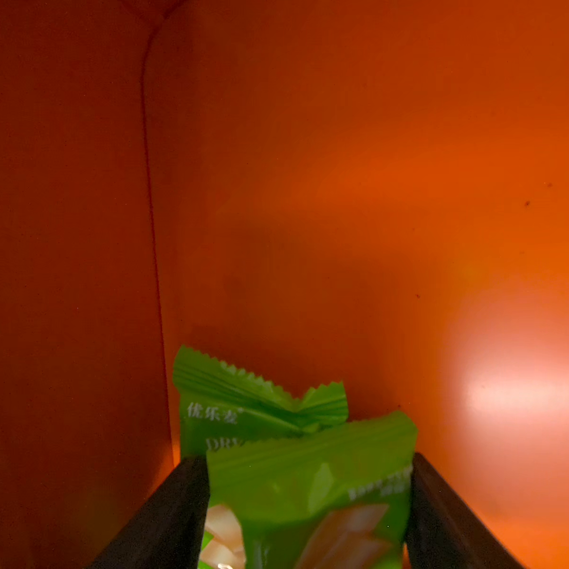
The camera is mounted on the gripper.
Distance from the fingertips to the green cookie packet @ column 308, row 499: 2.3 cm.
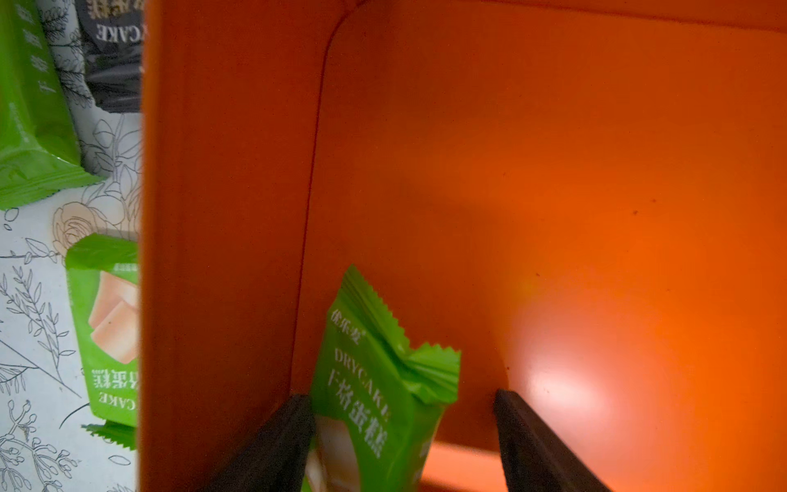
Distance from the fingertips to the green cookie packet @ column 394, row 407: 2.3 cm.
